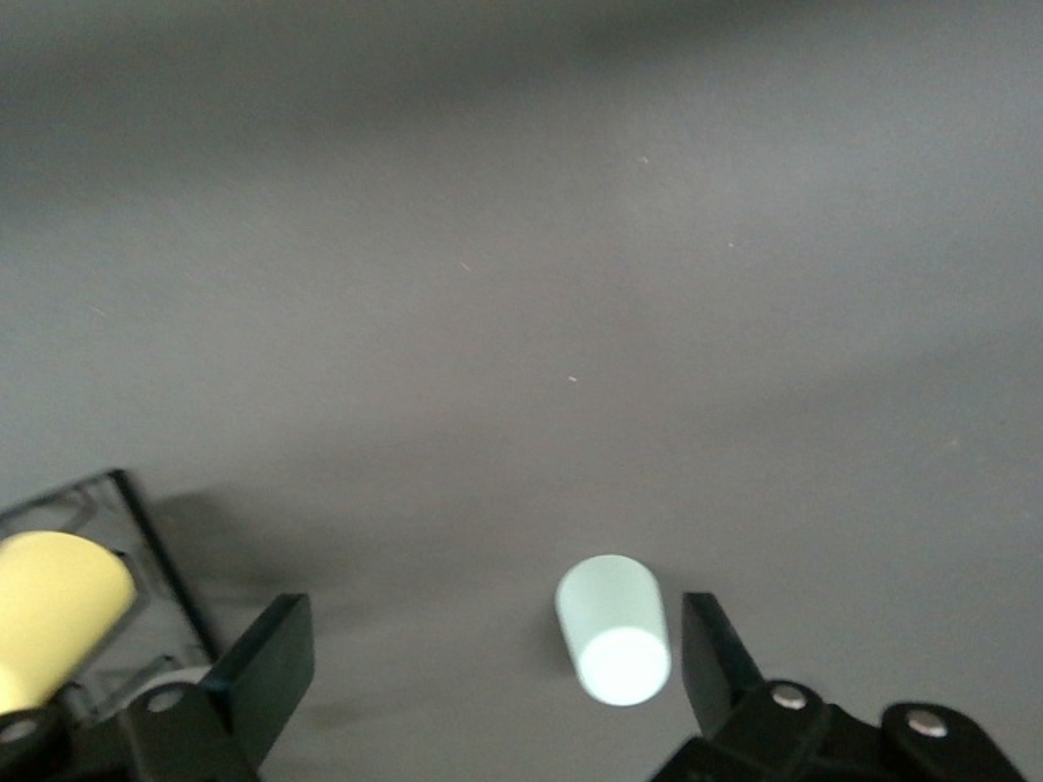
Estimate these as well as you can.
To separate the grey-green cup located at (613, 628) from the yellow cup located at (57, 606) by inserting the gripper between them, on which side of the yellow cup located at (57, 606) does it enter in the image, left or right?
right
Does the grey-green cup located at (613, 628) sit sideways between the yellow cup located at (57, 606) and the image's right edge?
yes
